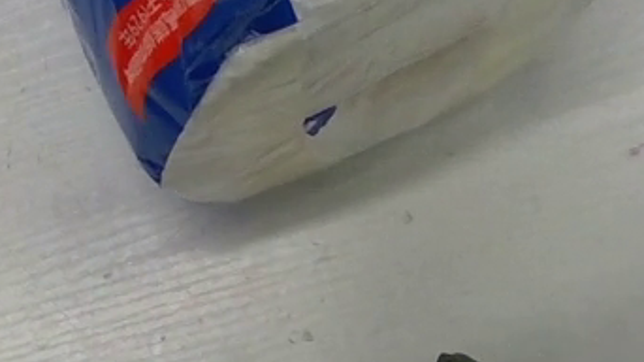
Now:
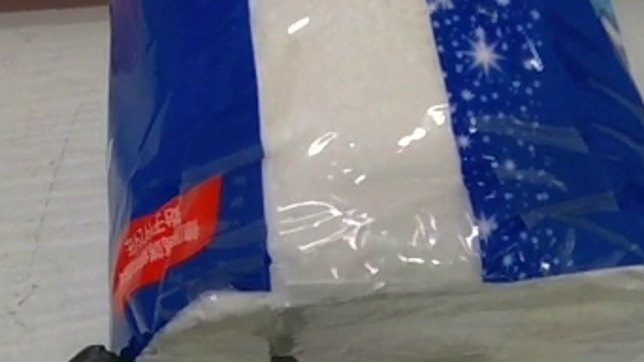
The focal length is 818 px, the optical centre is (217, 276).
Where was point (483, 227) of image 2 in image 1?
moved
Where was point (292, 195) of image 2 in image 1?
moved
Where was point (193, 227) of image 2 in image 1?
moved
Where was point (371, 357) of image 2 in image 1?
moved
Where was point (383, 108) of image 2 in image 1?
out of view
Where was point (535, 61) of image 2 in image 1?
out of view
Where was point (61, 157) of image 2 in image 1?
out of view
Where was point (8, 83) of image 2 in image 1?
out of view
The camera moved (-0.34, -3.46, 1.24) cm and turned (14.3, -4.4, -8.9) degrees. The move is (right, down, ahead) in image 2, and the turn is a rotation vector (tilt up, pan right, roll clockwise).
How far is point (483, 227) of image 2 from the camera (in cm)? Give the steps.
Match in image 1: it moved, so can't triangulate
Depth ≈ 11.8 cm
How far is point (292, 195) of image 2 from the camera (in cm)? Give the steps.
Match in image 1: it moved, so can't triangulate
Depth ≈ 12.4 cm
